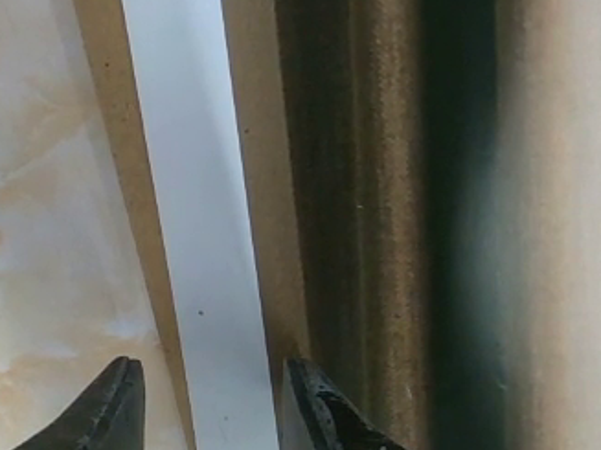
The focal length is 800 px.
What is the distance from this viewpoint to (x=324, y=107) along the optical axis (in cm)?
13.7

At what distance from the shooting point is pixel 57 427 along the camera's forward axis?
0.340ft

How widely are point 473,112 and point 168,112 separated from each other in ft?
0.170

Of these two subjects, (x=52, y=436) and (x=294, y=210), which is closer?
(x=52, y=436)

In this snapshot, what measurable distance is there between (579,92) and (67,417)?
0.093 m

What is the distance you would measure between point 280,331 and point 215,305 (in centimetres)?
1.3

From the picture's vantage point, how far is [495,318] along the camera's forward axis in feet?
0.467

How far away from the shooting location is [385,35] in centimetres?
13.2

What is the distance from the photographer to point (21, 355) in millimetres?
160

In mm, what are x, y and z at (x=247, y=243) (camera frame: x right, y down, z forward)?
(-10, 4, 146)

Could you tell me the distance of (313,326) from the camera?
14.8 cm

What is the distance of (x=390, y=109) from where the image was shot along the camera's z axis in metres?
0.135

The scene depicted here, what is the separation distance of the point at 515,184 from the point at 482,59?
0.021 metres

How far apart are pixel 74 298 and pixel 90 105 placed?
0.127ft

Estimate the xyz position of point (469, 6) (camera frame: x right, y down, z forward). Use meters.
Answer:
(0.026, -0.034, 0.130)

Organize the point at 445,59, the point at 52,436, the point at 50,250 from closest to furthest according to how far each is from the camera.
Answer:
the point at 52,436, the point at 445,59, the point at 50,250

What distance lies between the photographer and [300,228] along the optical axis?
143mm

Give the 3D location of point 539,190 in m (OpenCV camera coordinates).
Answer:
(0.039, -0.005, 0.136)

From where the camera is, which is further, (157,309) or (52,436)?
(157,309)

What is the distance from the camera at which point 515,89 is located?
0.433 ft

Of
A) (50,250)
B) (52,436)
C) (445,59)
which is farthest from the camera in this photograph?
(50,250)

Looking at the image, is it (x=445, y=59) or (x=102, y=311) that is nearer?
(x=445, y=59)
